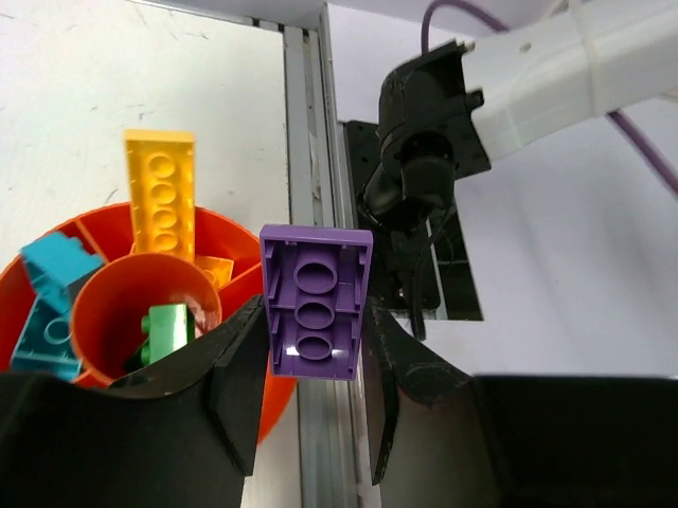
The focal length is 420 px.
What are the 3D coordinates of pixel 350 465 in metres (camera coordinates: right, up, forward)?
(0.014, -0.148, 0.295)

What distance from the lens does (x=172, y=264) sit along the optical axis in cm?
20.0

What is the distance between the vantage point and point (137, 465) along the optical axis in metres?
0.054

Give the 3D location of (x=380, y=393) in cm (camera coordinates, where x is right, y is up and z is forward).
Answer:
(1.0, -2.7, 8.3)

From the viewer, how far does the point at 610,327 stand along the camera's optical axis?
0.417m

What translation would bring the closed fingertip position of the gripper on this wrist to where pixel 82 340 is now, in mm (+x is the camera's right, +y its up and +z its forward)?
(-102, -19, 29)

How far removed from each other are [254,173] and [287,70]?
0.153m

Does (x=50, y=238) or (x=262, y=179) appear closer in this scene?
(x=50, y=238)

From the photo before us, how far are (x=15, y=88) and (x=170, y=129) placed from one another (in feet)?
0.400

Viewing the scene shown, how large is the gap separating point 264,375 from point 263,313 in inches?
0.75

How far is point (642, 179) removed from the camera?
1.786ft

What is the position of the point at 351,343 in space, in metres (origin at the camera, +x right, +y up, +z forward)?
(0.007, -0.030, 0.145)

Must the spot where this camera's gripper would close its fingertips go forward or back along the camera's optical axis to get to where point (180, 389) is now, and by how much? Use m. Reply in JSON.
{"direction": "back", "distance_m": 0.085}

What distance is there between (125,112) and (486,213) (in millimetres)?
358

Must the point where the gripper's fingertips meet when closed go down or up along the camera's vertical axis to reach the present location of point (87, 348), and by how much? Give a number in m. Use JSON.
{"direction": "down", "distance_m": 0.023}

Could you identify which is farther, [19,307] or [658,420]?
[19,307]

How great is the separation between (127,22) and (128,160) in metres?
0.291

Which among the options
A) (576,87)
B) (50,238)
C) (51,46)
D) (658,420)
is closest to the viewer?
(658,420)

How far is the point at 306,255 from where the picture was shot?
0.123 metres

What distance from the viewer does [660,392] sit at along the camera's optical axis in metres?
0.033

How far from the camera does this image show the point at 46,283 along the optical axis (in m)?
0.209

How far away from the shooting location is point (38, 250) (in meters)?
0.197

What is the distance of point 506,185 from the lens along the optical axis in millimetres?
461

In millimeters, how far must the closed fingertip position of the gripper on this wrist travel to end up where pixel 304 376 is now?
26

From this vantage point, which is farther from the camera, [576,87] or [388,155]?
[388,155]

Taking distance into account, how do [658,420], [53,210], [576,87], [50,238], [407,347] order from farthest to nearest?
[53,210], [576,87], [50,238], [407,347], [658,420]

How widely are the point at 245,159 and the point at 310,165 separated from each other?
70 millimetres
